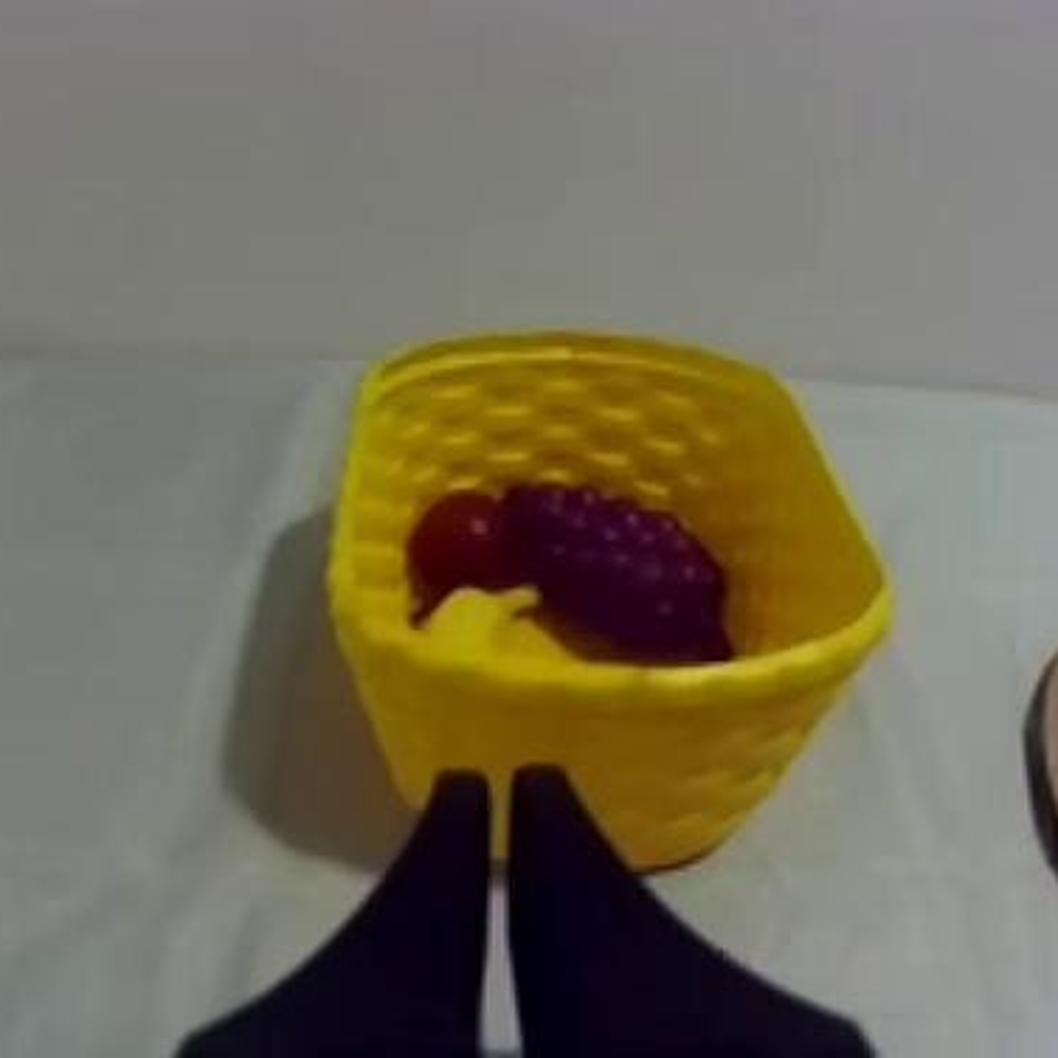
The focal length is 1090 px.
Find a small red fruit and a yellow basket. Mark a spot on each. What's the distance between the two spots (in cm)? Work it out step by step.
Small red fruit: pixel (460, 538), depth ~ 48.3 cm
Yellow basket: pixel (657, 420), depth ~ 50.5 cm
Gap in the image plane ~ 10.7 cm
Depth gap = 50.5 - 48.3 = 2.2 cm
Distance = sqrt(gap in the image plane**2 + depth gap**2) = sqrt(10.7**2 + 2.2**2) = 10.9 cm
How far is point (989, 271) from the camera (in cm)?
66.0
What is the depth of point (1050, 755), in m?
0.409
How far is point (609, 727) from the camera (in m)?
0.313
